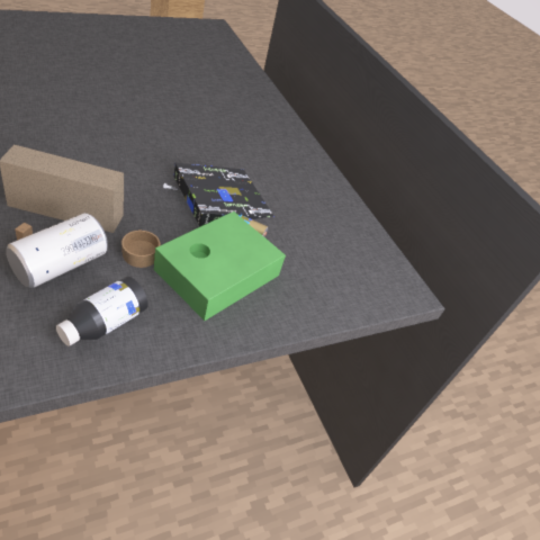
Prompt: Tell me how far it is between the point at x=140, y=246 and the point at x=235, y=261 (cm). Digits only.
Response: 16

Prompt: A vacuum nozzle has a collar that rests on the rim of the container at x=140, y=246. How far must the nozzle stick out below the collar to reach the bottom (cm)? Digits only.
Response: 2

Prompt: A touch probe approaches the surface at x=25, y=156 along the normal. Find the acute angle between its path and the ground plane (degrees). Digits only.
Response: 90

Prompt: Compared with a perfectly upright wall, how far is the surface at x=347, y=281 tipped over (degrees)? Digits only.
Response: 90

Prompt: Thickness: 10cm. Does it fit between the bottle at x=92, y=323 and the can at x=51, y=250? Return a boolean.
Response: false

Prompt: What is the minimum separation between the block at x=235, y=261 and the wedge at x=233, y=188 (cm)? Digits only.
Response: 2

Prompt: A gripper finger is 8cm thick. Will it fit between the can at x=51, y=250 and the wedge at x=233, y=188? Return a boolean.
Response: true

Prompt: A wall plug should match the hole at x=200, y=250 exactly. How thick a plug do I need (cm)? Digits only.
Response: 3

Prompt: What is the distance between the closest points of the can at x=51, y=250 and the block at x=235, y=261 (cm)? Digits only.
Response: 7

